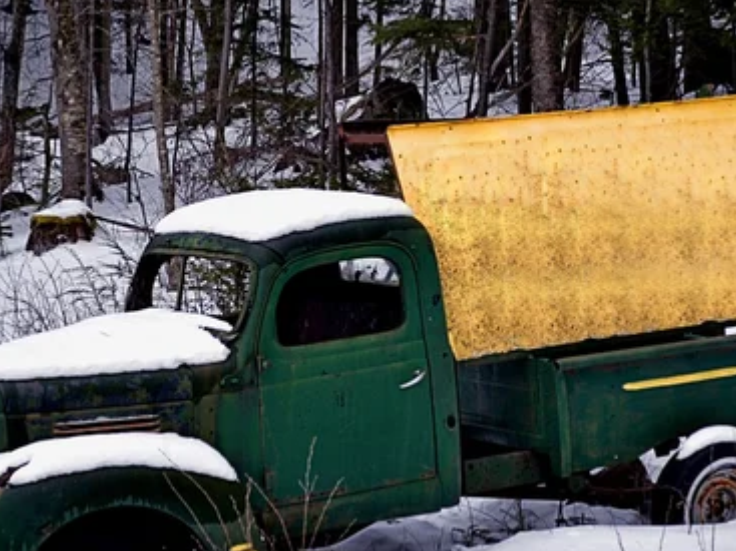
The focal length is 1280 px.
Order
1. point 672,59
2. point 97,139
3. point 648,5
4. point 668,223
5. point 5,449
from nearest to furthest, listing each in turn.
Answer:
point 5,449 → point 668,223 → point 648,5 → point 672,59 → point 97,139

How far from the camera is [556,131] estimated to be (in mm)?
6876

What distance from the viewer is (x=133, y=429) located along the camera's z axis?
589 cm

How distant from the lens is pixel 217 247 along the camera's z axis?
6.47 meters

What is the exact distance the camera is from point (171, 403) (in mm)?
5901

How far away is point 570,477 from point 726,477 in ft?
2.70

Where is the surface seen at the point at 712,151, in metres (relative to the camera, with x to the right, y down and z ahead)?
(1.93, -0.70, 7.20)

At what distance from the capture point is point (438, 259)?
648cm

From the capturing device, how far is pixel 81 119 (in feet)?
61.5

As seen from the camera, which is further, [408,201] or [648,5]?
[648,5]

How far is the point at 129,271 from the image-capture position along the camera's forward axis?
41.4 ft

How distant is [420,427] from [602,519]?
1783mm

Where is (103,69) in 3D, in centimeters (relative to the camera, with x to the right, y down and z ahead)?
(-623, -486, 3016)

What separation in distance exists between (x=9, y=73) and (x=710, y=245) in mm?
17663

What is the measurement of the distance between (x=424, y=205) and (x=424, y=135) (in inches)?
14.1

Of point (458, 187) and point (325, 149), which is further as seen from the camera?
point (325, 149)

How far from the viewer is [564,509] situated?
776 cm

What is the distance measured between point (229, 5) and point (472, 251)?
1029 centimetres

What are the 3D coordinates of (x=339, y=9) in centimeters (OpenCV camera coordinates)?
(-56, -533, 2565)

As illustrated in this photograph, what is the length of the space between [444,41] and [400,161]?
1074 centimetres

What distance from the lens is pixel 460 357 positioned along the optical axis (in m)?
6.47

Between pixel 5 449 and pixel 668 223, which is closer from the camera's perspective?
pixel 5 449

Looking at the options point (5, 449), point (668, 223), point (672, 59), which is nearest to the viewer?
point (5, 449)
